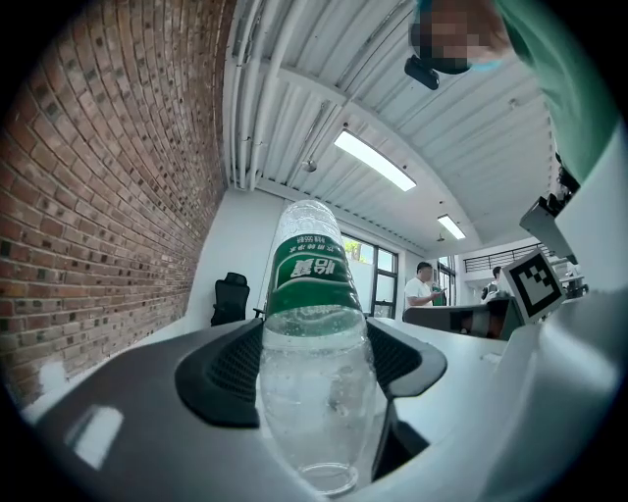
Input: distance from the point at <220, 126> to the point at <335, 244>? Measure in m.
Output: 1.917
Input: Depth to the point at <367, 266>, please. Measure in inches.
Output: 143.6
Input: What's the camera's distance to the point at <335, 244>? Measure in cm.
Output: 9.4
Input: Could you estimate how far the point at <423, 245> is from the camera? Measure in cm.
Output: 401.9
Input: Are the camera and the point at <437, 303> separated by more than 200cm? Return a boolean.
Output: True
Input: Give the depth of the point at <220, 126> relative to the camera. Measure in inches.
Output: 44.7
